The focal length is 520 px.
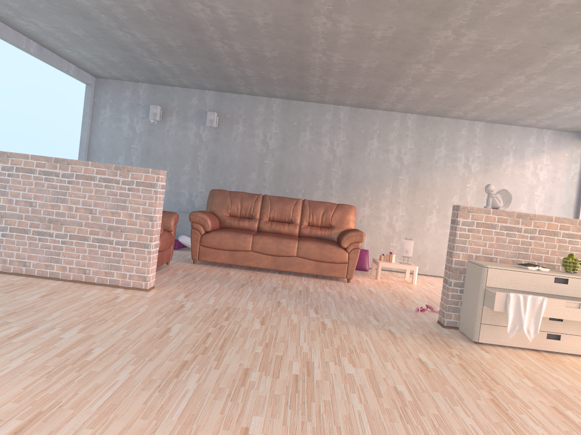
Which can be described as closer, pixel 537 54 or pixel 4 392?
pixel 4 392

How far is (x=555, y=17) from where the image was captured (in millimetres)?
3713

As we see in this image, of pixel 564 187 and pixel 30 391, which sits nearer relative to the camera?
pixel 30 391

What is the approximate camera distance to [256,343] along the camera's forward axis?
10.8 feet

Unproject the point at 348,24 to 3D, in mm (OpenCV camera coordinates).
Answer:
(488, -1641, 4364)

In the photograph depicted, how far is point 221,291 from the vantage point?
4857 mm

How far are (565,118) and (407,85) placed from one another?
2.49 metres

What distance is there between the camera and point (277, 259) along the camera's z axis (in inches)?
250

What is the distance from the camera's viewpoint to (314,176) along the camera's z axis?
8.04 m

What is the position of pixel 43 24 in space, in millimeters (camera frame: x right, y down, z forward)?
(-2615, -2047, 5473)

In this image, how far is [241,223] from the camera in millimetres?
6921

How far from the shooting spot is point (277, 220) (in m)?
7.04

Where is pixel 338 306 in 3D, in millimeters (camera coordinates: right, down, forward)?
(443, 827, 4796)

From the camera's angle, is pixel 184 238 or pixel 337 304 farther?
pixel 184 238

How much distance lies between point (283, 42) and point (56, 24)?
7.98 ft

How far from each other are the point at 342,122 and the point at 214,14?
3790 mm

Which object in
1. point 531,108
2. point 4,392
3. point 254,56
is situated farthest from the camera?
point 531,108

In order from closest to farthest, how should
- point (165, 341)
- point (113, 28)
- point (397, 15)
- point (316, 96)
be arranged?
point (165, 341), point (397, 15), point (113, 28), point (316, 96)

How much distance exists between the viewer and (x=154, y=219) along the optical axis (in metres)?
4.44

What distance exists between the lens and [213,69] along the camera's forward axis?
6613 mm

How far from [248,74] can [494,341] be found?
14.4 ft

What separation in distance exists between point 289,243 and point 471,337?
2792mm

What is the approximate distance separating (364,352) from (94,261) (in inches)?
97.9
